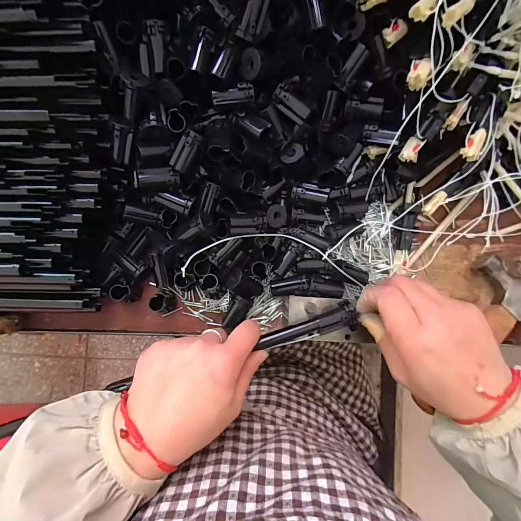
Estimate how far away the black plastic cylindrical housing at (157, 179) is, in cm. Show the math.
Endpoints: (134, 179), (180, 177)
Actual size ≈ 4.0 cm
Size in the image = √((180 − 134)² + (179 − 177)²) = 46 px
Focal length ≈ 310 px
Depth = focal length × actual size / size in the image = 310 × 4.0 / 46 = 27.0 cm
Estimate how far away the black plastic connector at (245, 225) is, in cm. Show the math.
Endpoints: (228, 226), (266, 225)
Actual size ≈ 3.5 cm
Size in the image = √((266 − 228)² + (226 − 225)²) = 38 px
Depth = focal length × actual size / size in the image = 310 × 3.5 / 38 = 28.6 cm
